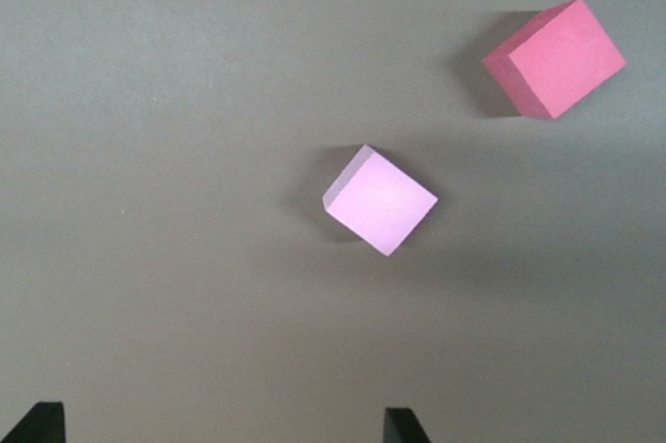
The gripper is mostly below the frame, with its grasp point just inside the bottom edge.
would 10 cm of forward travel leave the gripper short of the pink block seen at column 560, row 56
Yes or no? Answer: yes
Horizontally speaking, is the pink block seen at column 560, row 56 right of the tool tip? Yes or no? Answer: yes
